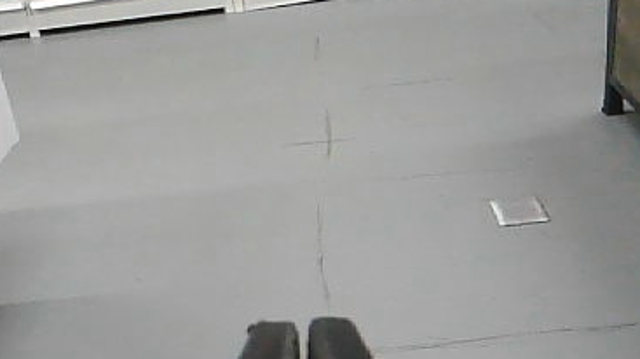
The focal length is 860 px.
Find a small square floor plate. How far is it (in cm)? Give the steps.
Position in the image: (527, 209)
Edge pixels: (495, 213), (545, 210)
Size in the image = √((545 - 495)² + (213 - 210)²) = 50 px
Actual size ≈ 11.5 cm
Depth = focal length · actual size / size in the image = 860 · 11.5 / 50 = 197.8 cm
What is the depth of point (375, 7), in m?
3.718
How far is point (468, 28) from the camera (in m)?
3.293
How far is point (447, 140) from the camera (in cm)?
242.9
